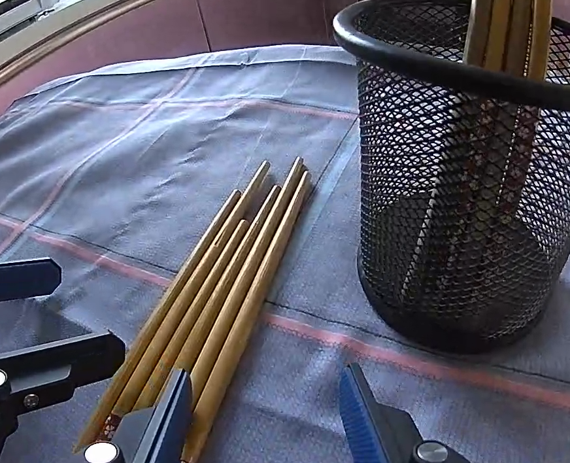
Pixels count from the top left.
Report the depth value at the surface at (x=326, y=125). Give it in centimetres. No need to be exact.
Somewhere near 24 cm.
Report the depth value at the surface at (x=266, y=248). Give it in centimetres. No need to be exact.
Somewhere near 17 cm.
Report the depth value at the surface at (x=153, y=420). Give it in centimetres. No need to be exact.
Somewhere near 9 cm.
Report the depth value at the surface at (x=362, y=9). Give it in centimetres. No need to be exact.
Somewhere near 11 cm.
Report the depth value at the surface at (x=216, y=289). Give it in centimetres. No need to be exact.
Somewhere near 16 cm.
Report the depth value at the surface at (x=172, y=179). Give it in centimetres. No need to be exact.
Somewhere near 22 cm.
